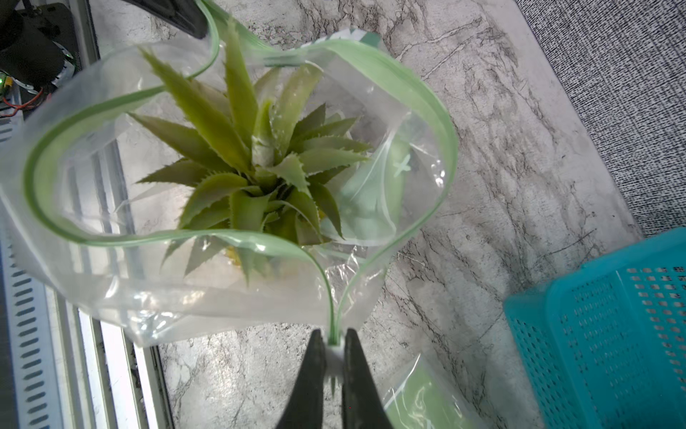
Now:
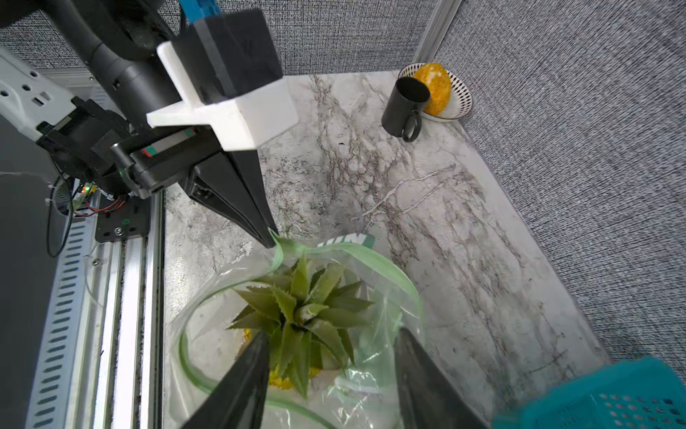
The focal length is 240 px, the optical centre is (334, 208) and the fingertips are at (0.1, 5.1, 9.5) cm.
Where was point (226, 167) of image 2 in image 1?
out of view
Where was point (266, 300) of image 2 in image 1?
[195, 141]
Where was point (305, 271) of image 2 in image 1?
[245, 72]
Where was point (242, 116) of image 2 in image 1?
out of view
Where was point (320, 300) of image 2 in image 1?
[285, 139]
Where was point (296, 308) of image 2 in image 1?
[246, 154]
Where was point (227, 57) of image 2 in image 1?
out of view
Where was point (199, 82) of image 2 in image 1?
out of view
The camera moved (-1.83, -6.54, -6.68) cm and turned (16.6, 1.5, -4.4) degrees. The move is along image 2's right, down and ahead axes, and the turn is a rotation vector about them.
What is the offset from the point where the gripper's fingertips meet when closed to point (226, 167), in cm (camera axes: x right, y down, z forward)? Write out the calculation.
In image 1: out of view, so can't triangulate
Depth ≈ 16.6 cm
Right of the camera ≈ -7.5 cm
Down from the camera ≈ -2.6 cm
Offset = (right, down, depth) - fingertips = (-7.5, -2.6, 16.6) - (0.1, 5.1, 9.5) = (-7.6, -7.7, 7.1) cm
Would the fingertips close on that exact spot? no
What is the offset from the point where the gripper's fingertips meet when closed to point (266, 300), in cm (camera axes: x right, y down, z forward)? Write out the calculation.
In image 1: (195, 141)
Lens distortion: small, but non-square pixels can throw off triangulation
Depth ≈ 17.8 cm
Right of the camera ≈ -5.1 cm
Down from the camera ≈ 6.4 cm
Offset = (right, down, depth) - fingertips = (-5.1, 6.4, 17.8) - (0.1, 5.1, 9.5) = (-5.2, 1.3, 8.3) cm
Would the fingertips close on that exact spot? no
